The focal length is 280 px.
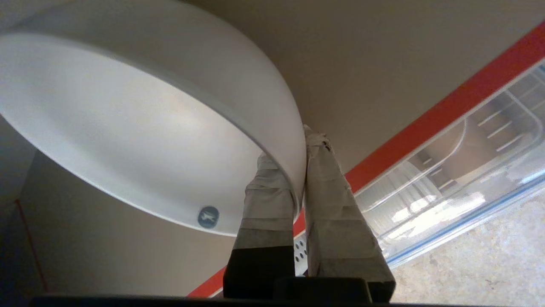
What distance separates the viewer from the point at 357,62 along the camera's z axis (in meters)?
0.135

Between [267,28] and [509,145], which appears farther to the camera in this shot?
[509,145]

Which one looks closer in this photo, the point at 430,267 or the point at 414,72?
the point at 414,72

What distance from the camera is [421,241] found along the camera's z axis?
0.294 metres

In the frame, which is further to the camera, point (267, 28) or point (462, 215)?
point (462, 215)

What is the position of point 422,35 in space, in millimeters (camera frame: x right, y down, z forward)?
(65, -52, 119)

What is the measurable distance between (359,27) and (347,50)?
1.2 cm

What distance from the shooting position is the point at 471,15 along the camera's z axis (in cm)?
10.8

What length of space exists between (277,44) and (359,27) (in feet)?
0.150

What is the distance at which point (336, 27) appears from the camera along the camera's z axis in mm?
139

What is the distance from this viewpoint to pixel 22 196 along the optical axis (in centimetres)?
41.6

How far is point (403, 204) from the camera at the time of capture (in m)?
0.309

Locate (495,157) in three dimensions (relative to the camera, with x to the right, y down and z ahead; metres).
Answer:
(0.211, 0.003, 0.259)

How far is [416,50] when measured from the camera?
0.396ft

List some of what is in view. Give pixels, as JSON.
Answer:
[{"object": "dish", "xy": [149, 128]}]

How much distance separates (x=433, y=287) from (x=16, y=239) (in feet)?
2.471

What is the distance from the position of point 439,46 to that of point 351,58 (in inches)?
1.51

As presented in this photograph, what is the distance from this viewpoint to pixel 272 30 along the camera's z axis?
0.512 ft
